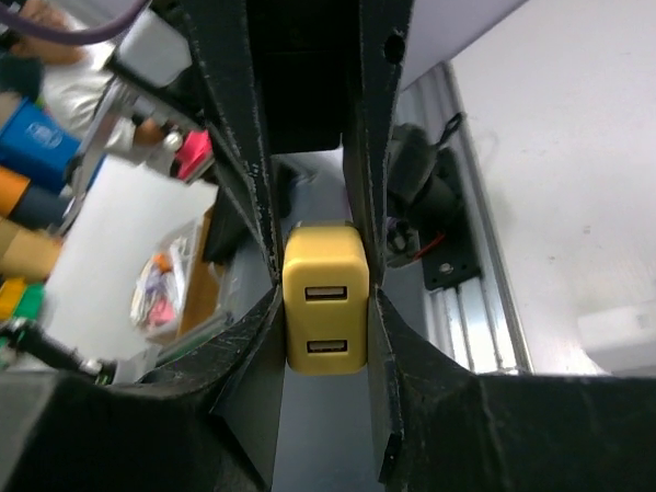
Along the camera's viewing axis, the spot at pixel [209, 175] is 1.53 m out.
Along the camera's viewing axis, the spot at pixel [138, 49] is 0.40 m out.
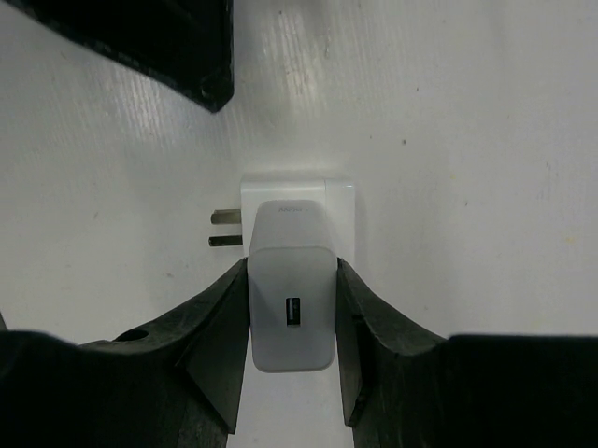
Along the camera's viewing axis, the white charger near [291, 308] is 0.13 m out.
Along the camera's viewing axis, the spot at pixel [246, 370] is 0.27 m out.
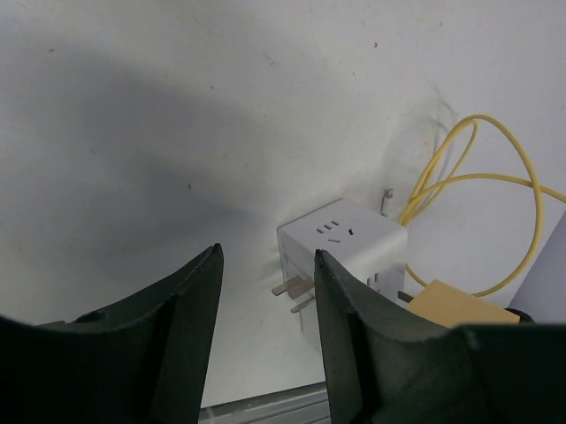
Along the camera's viewing axis, the cube near [340, 231] is 0.21 m out.
Along the camera's viewing axis, the spot at pixel [429, 302] is 0.17 m out.
